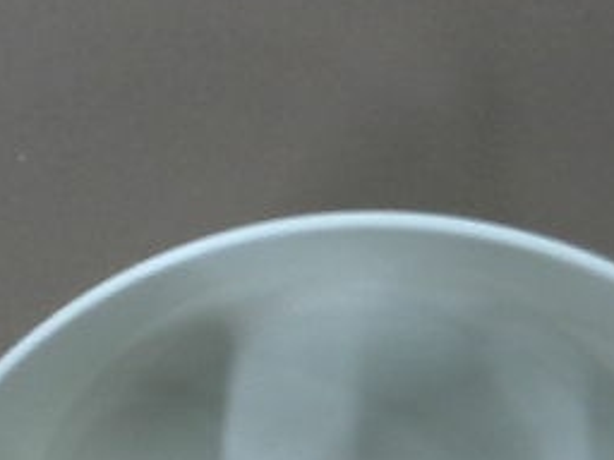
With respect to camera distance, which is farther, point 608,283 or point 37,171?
point 37,171

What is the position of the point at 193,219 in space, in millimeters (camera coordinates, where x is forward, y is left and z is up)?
(168, 17, 2)

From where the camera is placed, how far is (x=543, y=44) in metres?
0.163

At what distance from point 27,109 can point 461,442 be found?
81mm

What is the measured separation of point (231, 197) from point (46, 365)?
46 mm

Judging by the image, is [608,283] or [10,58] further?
[10,58]

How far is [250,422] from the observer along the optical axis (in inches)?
6.30

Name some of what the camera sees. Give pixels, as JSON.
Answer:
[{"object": "white bowl", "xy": [418, 224]}]

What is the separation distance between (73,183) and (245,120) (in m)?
0.028

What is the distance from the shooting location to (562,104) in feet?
0.537

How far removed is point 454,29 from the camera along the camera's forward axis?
16.4 cm

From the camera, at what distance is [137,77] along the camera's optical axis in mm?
167

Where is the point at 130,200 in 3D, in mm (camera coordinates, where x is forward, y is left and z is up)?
(168, 27, 5)

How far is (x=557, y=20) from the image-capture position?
163 mm

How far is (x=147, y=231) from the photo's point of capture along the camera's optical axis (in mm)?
168

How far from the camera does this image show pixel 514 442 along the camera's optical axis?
15.8 cm

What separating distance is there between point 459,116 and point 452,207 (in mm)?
13
